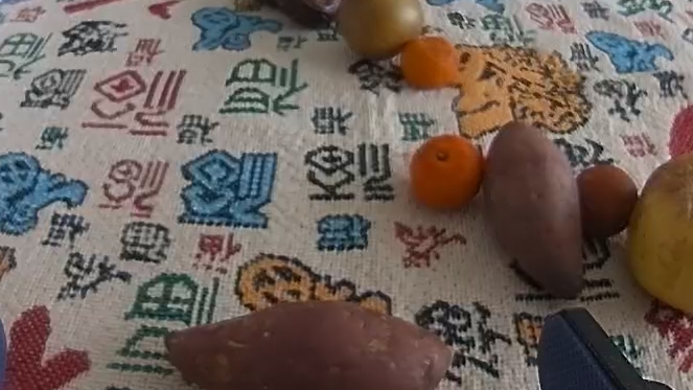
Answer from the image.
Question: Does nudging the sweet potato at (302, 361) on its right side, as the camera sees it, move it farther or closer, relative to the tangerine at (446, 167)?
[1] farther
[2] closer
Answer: [1]

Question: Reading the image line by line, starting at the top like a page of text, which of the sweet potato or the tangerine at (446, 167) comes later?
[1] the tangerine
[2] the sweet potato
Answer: [2]

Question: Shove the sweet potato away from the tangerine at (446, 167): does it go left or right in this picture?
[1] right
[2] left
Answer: [2]

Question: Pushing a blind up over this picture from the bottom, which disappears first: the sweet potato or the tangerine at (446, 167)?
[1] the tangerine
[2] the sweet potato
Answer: [2]

